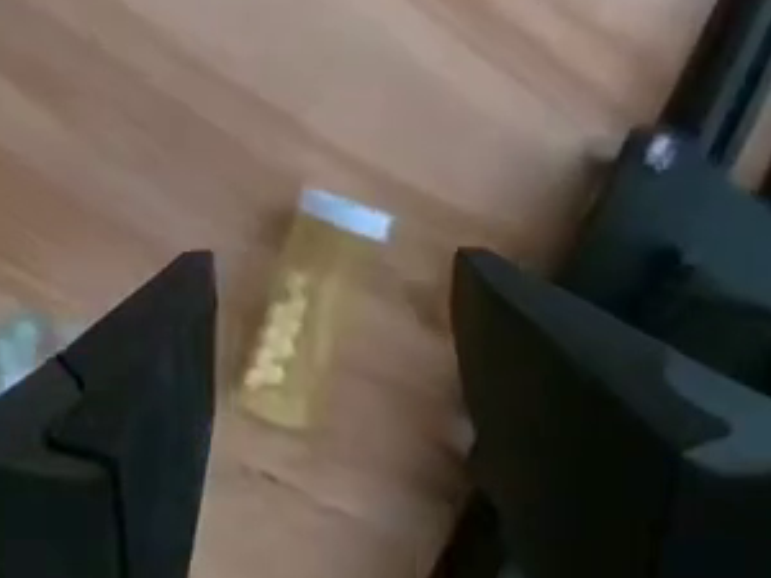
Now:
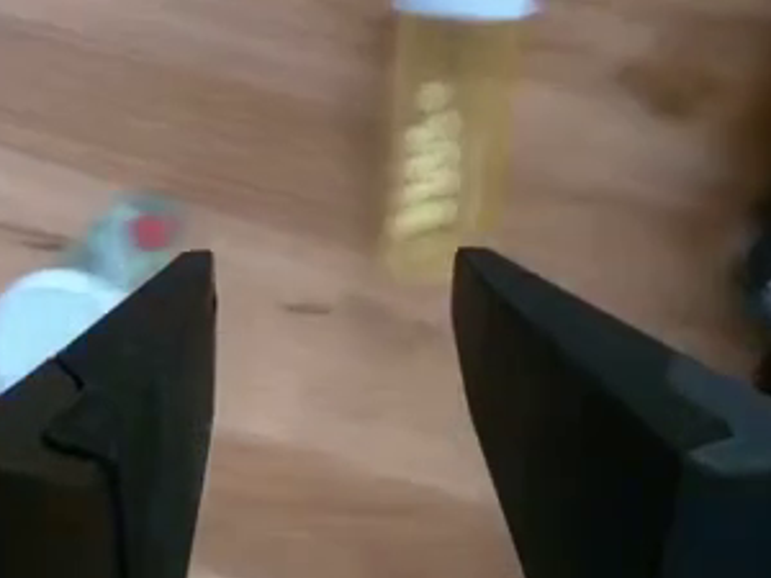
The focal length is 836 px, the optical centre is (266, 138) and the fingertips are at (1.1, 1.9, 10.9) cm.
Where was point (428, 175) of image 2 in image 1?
[275, 343]
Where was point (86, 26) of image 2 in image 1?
[39, 161]
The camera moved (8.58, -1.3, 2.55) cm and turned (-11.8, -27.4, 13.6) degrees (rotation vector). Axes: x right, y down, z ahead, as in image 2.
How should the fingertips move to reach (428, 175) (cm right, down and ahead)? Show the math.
Match in image 1: (275, 343)
Lens distortion: small
Without the rotation = (275, 343) rotated by (11.8, 27.4, -13.6) degrees = (736, 121)
Disparity in x = 736 − 428 = 308 px
Pixels from centre = 736 − 266 = 470 px
Depth = (focal length × move right − pixels from centre × move ahead) / disparity = (836 × 8.58 − 470 × 2.55) / 308 = (7172.88 − 1198.5) / 308 = 5974.38 / 308 = 19.4 cm
Right of the camera = (x − centre x) × depth / focal length = (428 − 266) × 19.4 / 836 = 3.8 cm
Down from the camera = (y − centre y) × depth / focal length = (175 − 138) × 19.4 / 836 = 0.9 cm
From the fingertips = (right, down, depth) − fingertips = (3.8, 0.9, 19.4) − (1.1, 1.9, 10.9) = (2.7, -1.0, 8.5) cm
Would the fingertips close on that exact spot? no
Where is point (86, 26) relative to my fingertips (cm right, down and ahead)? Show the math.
Match in image 1: (39, 161)
Lens distortion: small
Without the rotation = (39, 161) rotated by (11.8, 27.4, -13.6) degrees = (435, -9)
Disparity in x = 435 − 86 = 349 px
Pixels from centre = 435 − 266 = 169 px
Depth = (focal length × move right − pixels from centre × move ahead) / disparity = (836 × 8.58 − 169 × 2.55) / 349 = (7172.88 − 430.95) / 349 = 6741.93 / 349 = 19.3 cm
Right of the camera = (x − centre x) × depth / focal length = (86 − 266) × 19.3 / 836 = -4.2 cm
Down from the camera = (y − centre y) × depth / focal length = (26 − 138) × 19.3 / 836 = -2.6 cm
From the fingertips = (right, down, depth) − fingertips = (-4.2, -2.6, 19.3) − (1.1, 1.9, 10.9) = (-5.3, -4.5, 8.4) cm
Would the fingertips close on that exact spot? no
